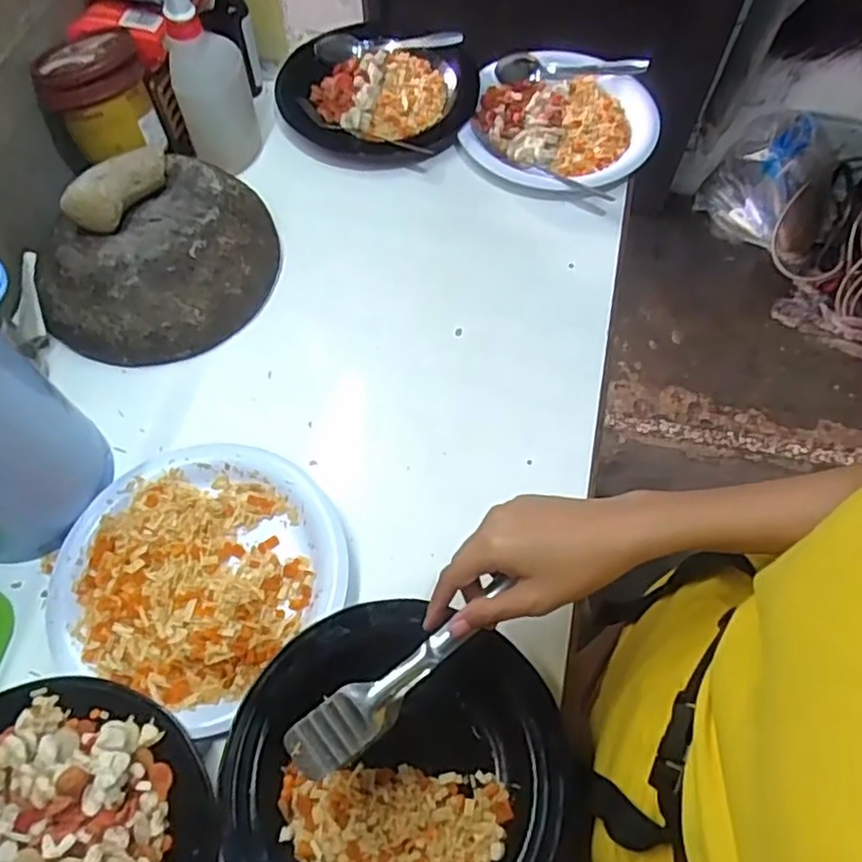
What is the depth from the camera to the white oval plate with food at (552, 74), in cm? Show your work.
Edges: (468, 127), (660, 127)
Actual span across the line of sight ≈ 21.5 cm
Span in pixels = 660 - 468 = 192 px
Focal length ≈ 680 px
Depth = focal length * actual span / span in pixels = 680 * 21.5 / 192 = 76.1 cm
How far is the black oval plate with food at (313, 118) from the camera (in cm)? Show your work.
Edges: (276, 87), (461, 87)
Actual span across the line of sight ≈ 21.3 cm
Span in pixels = 461 - 276 = 185 px
Depth = focal length * actual span / span in pixels = 680 * 21.3 / 185 = 78.3 cm
